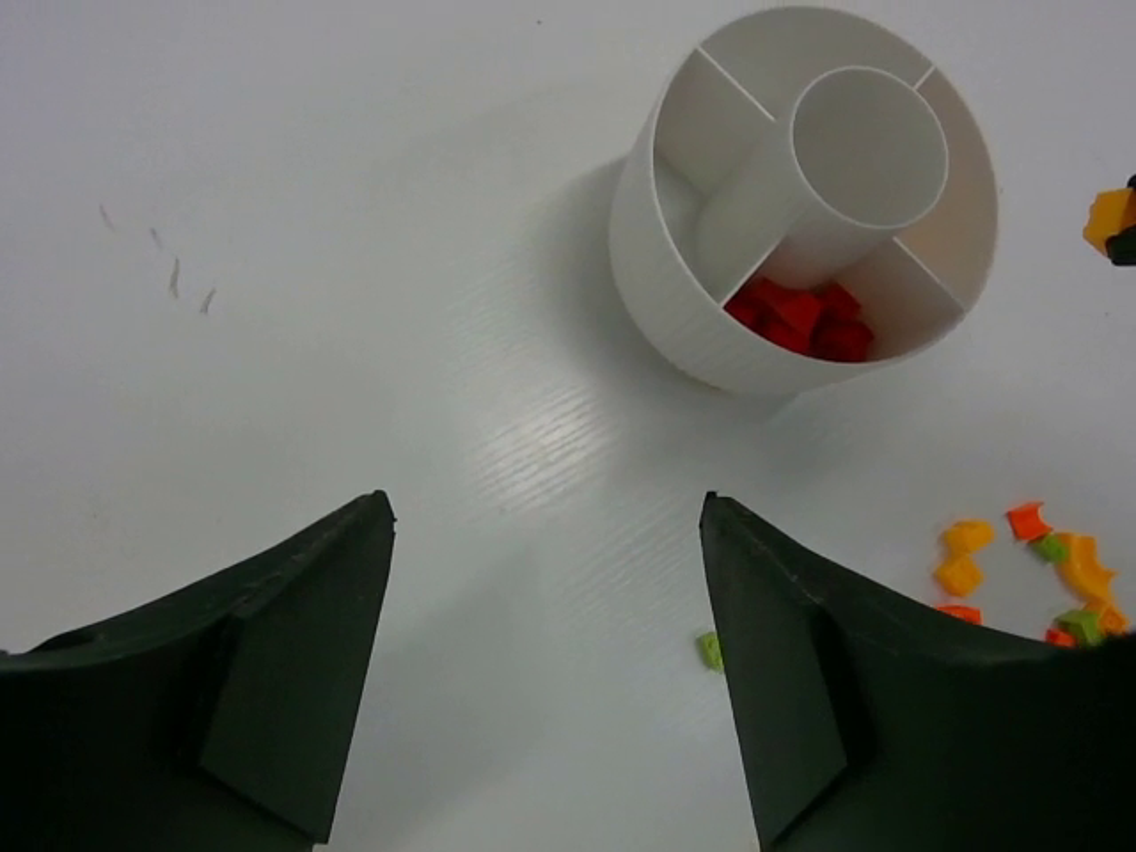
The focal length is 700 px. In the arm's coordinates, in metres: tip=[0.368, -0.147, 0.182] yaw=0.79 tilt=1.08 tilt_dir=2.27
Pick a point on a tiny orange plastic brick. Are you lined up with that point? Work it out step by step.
Tiny orange plastic brick: pixel (961, 575)
Spot straight below the gripper: (498, 543)
Gap right in the image ~ 0.234 m
Gap up in the image ~ -0.017 m
Image right, in the arm's axes = (cos(yaw), sin(yaw)) = (cos(0.79), sin(0.79)) = (0.704, 0.710)
Image up, in the arm's axes = (-sin(yaw), cos(yaw)) = (-0.710, 0.704)
Move = gap right * image right + gap up * image up = 0.234 * (0.704, 0.710) + (-0.017) * (-0.710, 0.704) = (0.177, 0.154) m
New position = tip + move = (0.368, -0.147) + (0.177, 0.154) = (0.545, 0.007) m
Length of the move = sqrt(0.177**2 + 0.154**2) = 0.235 m
Lined up (within 0.02 m)? 0.235 >= 0.02, so no
